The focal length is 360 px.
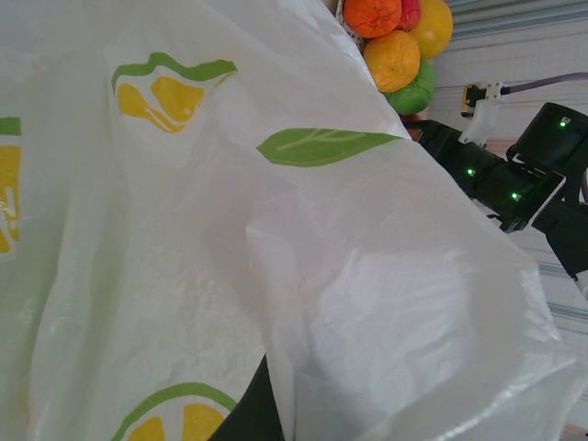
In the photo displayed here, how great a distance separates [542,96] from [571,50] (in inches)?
3.21

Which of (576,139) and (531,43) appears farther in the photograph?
(531,43)

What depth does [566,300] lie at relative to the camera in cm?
65.0

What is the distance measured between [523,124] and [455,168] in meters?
0.350

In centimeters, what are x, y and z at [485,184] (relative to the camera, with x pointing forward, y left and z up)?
(40.8, -22.4, 3.9)

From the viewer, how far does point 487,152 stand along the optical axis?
42.4cm

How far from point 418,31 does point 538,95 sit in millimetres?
347

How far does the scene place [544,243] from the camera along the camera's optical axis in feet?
2.173

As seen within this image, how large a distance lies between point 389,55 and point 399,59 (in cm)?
1.2

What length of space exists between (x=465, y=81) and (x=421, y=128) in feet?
1.212

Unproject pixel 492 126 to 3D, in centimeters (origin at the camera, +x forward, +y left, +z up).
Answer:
(44.4, -25.3, 11.5)

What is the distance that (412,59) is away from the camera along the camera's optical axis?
1.356ft

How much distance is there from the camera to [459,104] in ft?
2.378

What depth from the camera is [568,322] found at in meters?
0.652

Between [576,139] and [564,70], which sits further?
[564,70]

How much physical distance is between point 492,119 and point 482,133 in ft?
0.065

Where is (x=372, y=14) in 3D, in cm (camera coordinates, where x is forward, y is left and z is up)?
(37.4, -8.7, 21.5)

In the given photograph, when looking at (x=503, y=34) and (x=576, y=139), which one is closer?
(x=576, y=139)

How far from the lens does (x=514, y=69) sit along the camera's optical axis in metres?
0.665

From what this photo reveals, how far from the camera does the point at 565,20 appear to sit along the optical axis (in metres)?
0.614

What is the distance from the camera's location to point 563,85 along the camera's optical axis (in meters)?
0.626
